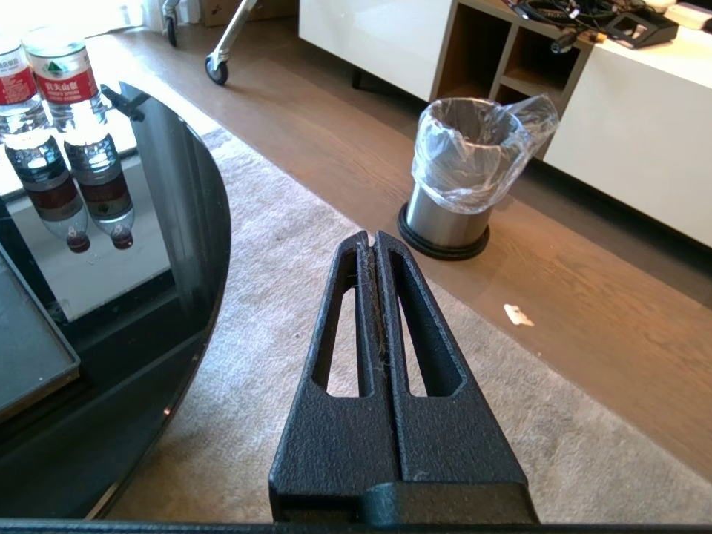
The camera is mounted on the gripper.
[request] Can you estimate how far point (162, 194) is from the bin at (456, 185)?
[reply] around 621 millimeters
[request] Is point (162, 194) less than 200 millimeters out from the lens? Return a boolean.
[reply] false
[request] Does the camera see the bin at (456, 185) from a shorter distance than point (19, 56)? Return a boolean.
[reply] false
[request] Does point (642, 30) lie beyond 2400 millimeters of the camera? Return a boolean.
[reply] false
